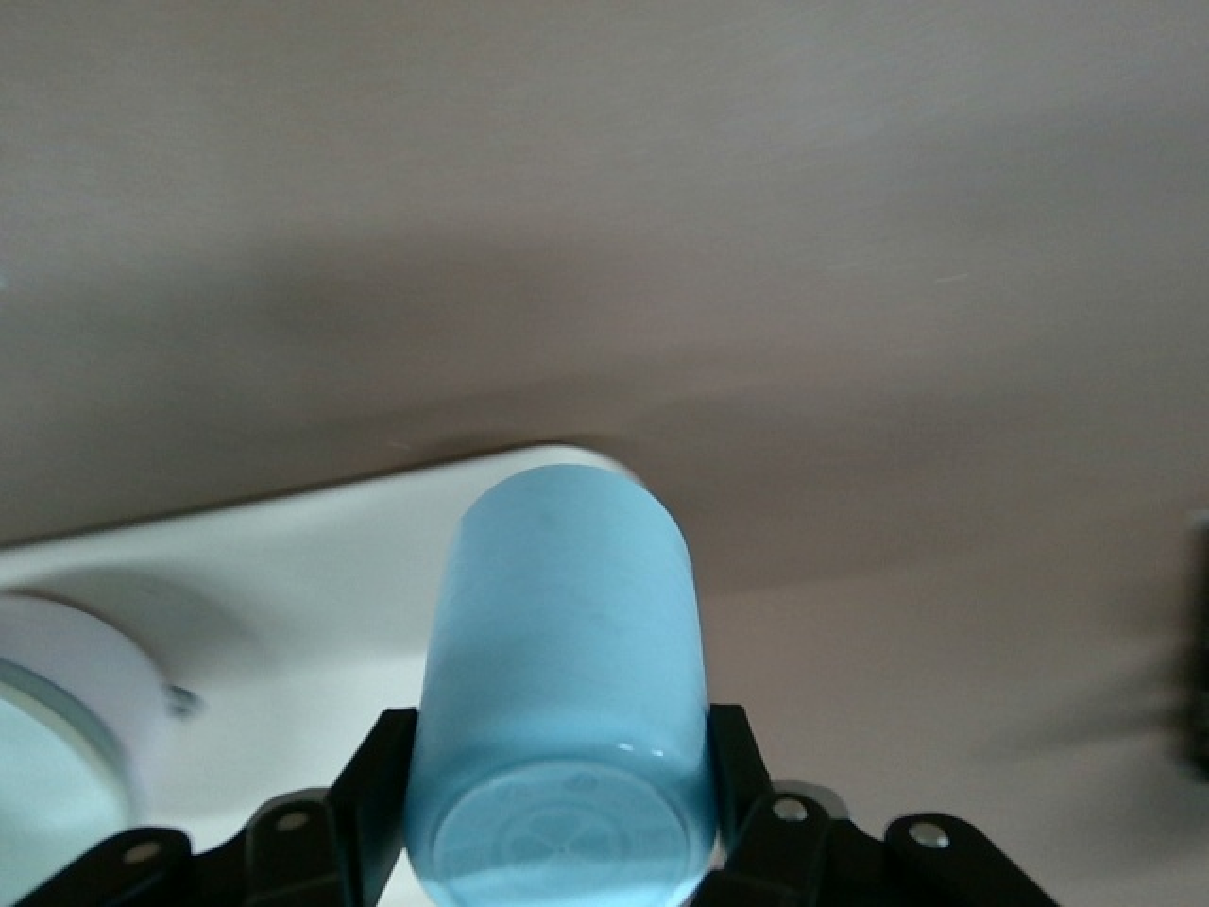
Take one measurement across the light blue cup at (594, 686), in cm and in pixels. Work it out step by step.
Physical size ≈ 5.5 cm
Edge pixels: (424, 686), (705, 686)
Apparent size = 705 - 424 = 281 px
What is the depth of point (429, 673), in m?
0.148
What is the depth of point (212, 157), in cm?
22.9
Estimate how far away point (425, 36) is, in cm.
22.2
